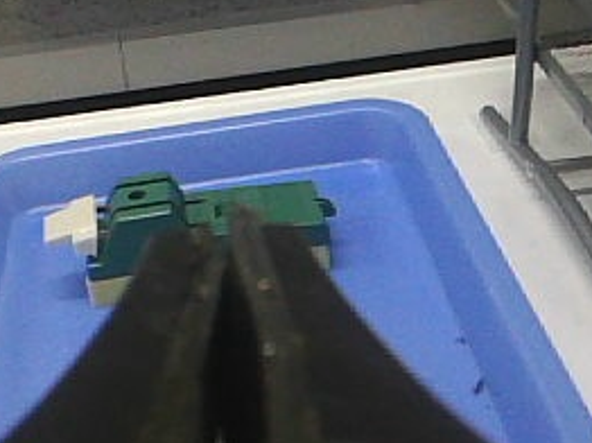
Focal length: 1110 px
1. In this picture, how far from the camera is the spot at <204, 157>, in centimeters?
64.0 cm.
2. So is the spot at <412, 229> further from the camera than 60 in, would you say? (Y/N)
N.
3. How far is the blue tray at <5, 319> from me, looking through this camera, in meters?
0.553 m.
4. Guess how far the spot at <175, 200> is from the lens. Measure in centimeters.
54.9 cm.
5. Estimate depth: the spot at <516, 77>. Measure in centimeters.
61.2 cm.
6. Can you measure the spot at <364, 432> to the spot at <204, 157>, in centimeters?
56.8 cm.
